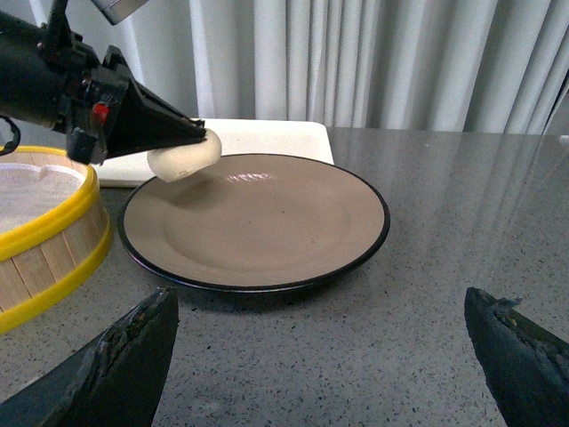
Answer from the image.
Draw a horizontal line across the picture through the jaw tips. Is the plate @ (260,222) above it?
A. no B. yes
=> B.
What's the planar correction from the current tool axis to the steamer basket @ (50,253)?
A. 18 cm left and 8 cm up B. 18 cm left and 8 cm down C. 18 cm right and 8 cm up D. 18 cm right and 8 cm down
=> B.
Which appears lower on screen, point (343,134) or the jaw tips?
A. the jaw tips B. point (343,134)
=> A.
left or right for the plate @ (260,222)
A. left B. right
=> A.
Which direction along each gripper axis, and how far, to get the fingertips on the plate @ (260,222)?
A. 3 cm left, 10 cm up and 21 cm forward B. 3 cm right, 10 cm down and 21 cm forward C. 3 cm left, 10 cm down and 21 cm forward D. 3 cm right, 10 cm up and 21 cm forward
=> C.
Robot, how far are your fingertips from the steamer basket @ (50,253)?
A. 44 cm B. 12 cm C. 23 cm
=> C.
